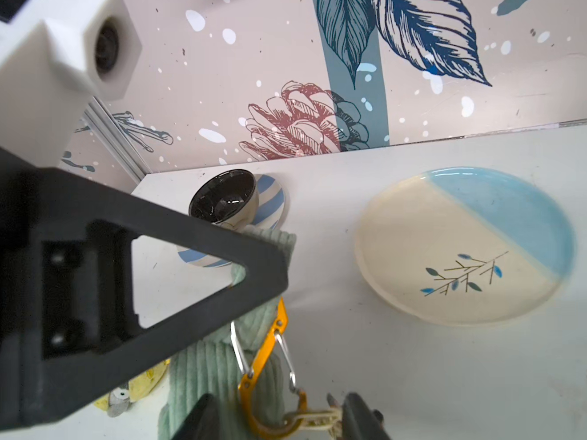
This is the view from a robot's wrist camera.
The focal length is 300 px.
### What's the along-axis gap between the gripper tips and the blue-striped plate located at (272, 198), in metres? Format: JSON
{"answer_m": 0.416}

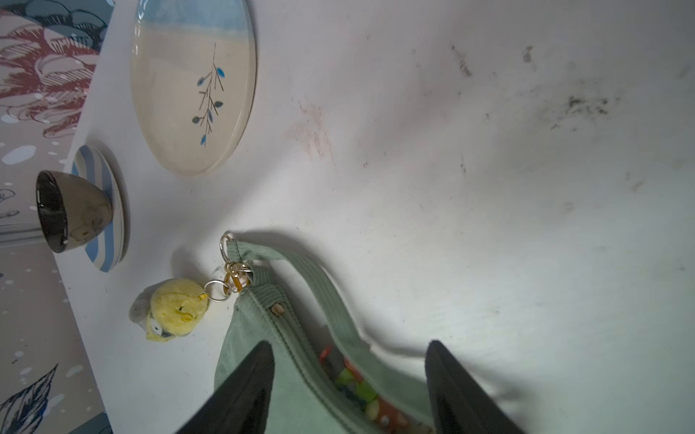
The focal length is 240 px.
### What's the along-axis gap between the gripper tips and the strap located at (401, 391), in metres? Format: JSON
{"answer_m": 0.048}

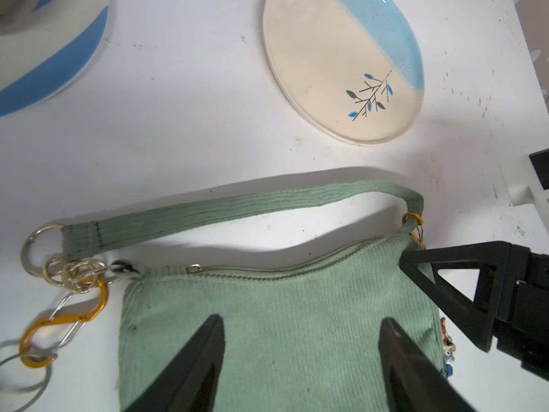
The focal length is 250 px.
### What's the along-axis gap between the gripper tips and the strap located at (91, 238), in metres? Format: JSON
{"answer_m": 0.072}

